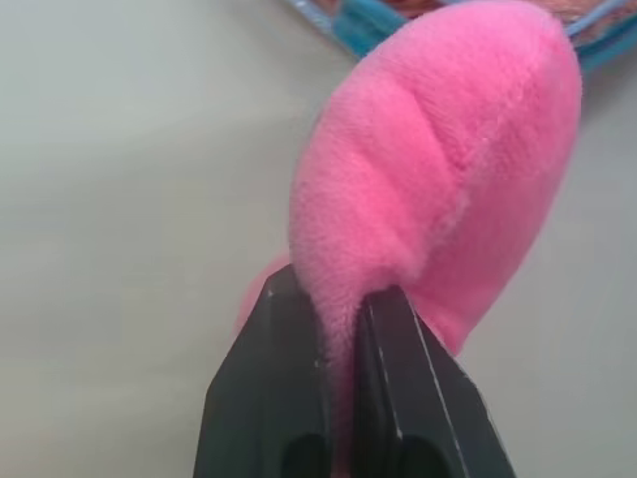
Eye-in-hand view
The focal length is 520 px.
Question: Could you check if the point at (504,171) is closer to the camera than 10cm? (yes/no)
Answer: Yes

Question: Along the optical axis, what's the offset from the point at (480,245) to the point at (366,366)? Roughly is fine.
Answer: Around -3cm

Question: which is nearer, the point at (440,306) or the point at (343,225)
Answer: The point at (343,225)

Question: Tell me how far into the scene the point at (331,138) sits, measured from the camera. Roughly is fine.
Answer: Around 8cm

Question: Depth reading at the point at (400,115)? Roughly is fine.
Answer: Around 8cm

